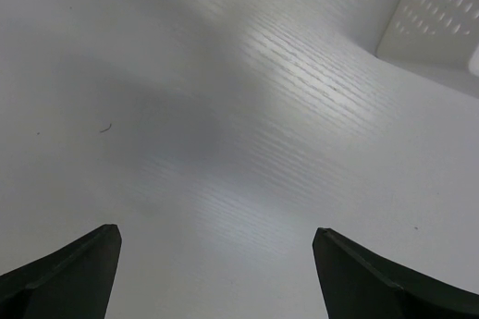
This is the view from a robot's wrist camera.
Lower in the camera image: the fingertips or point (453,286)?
Point (453,286) is lower in the camera image.
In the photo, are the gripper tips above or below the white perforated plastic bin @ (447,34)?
The gripper tips appear below the white perforated plastic bin @ (447,34) in the photo.
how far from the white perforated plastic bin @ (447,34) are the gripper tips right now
My estimate: 14.2 centimeters.
